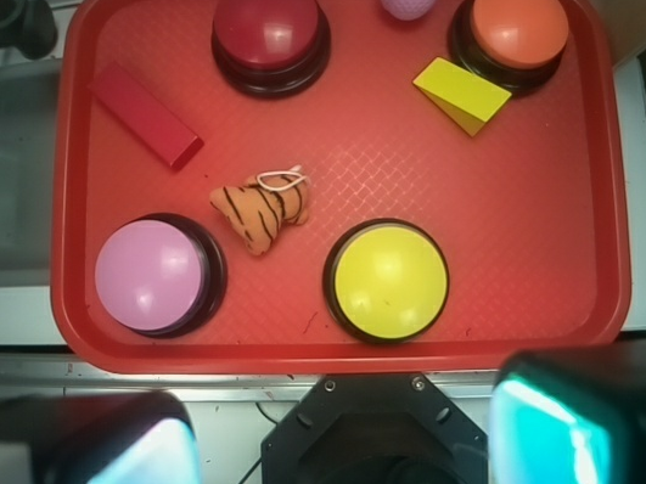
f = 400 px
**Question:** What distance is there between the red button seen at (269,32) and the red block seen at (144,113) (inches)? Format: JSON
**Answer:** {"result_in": 4.1}

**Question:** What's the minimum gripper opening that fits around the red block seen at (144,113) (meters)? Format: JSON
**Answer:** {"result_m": 0.028}

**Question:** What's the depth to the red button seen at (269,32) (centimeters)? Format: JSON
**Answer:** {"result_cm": 25.5}

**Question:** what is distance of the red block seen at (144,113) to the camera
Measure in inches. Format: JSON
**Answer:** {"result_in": 10.7}

